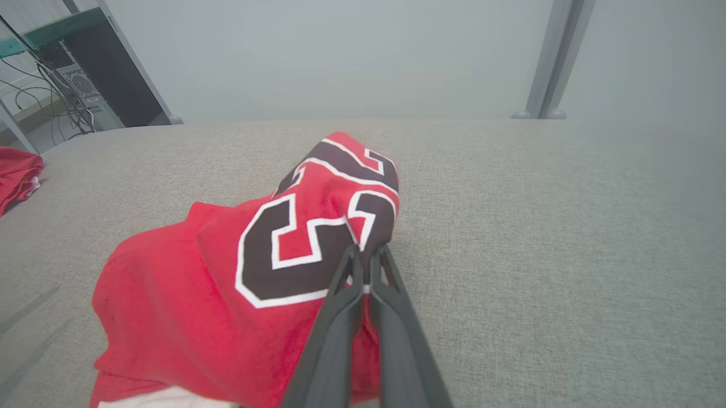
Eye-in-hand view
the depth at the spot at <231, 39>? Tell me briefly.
Approximately 25.1in.
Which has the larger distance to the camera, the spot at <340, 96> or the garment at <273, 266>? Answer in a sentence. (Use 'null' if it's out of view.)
I'd go with the spot at <340, 96>.
